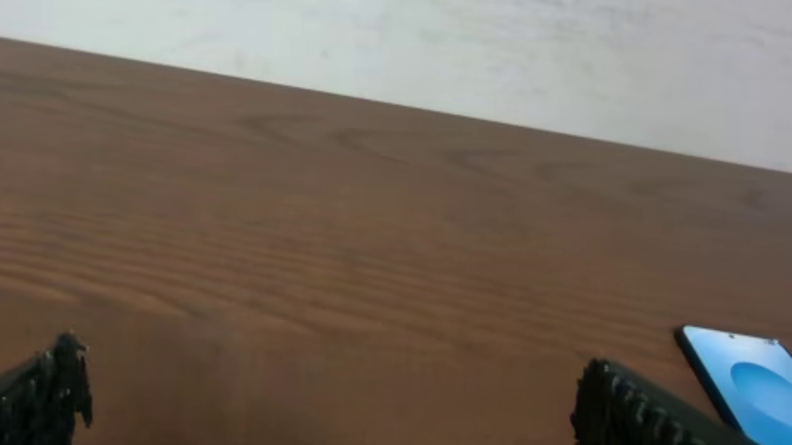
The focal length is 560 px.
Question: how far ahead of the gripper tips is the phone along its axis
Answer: 174 mm

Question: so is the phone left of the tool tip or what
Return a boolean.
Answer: false

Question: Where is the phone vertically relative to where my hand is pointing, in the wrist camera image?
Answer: 186 mm down

